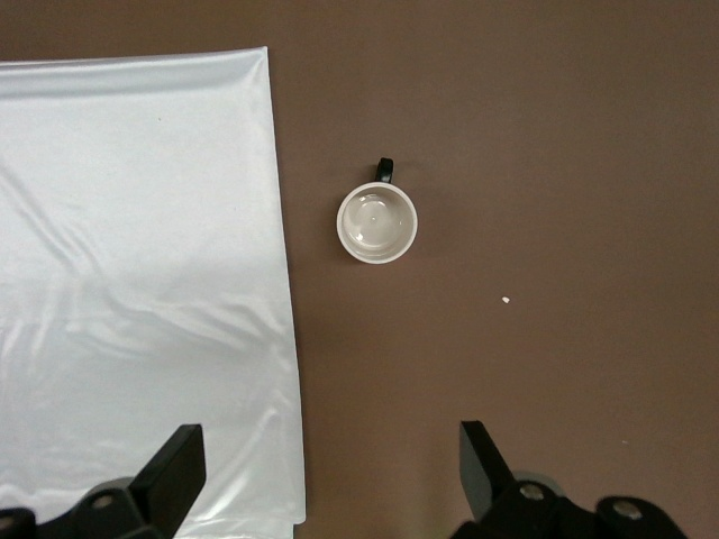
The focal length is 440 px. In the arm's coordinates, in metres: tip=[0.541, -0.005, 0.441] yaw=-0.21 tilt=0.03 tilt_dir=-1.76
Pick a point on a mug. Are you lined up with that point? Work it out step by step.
Mug: pixel (378, 213)
Spot straight below the gripper: (351, 267)
Error right in the picture ≈ 0.038 m
Error up in the picture ≈ 0.072 m
Picture right, in the arm's axes = (cos(yaw), sin(yaw)) = (cos(-0.21), sin(-0.21)) = (0.978, -0.208)
Picture up, in the arm's axes = (-sin(yaw), cos(yaw)) = (0.208, 0.978)
Move = error right * picture right + error up * picture up = 0.038 * (0.978, -0.208) + 0.072 * (0.208, 0.978) = (0.052, 0.063) m
Target = tip + move = (0.541, -0.005) + (0.052, 0.063) = (0.593, 0.058) m
Distance to move = sqrt(0.052^2 + 0.063^2) = 0.082 m
Lined up (within 0.02 m)? 0.082 >= 0.02, so no
